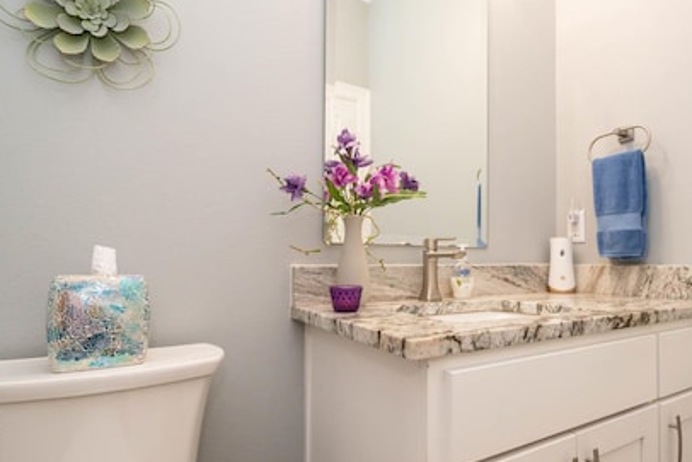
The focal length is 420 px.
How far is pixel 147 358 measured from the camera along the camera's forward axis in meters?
0.87

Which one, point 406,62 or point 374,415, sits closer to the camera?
point 374,415

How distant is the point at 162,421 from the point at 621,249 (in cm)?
131

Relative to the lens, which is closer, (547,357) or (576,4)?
(547,357)

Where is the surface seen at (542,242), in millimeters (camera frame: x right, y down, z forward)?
(767, 46, 1501)

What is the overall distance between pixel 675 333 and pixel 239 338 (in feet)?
3.61

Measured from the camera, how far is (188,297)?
1019 millimetres

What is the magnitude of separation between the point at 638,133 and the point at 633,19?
39 centimetres

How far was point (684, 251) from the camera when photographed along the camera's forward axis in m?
1.12

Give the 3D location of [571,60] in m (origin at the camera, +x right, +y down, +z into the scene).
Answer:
(0.88, -0.66, 1.52)

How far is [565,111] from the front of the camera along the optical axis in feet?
5.02

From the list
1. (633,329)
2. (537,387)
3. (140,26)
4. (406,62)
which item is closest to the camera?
(537,387)

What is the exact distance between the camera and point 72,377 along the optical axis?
2.40 feet

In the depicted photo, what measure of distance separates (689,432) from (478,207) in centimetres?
89

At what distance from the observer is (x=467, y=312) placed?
1.17 metres

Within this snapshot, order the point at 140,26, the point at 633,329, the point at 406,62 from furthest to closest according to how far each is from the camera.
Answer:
1. the point at 406,62
2. the point at 140,26
3. the point at 633,329

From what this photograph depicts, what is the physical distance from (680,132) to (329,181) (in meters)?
1.09

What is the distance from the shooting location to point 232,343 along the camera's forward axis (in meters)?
1.04

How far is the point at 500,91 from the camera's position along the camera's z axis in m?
1.47

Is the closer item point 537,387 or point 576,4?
point 537,387

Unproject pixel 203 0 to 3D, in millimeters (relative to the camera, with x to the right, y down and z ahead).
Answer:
(-315, -533, 1082)

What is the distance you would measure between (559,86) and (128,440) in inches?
67.9

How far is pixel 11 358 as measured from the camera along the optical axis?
91cm
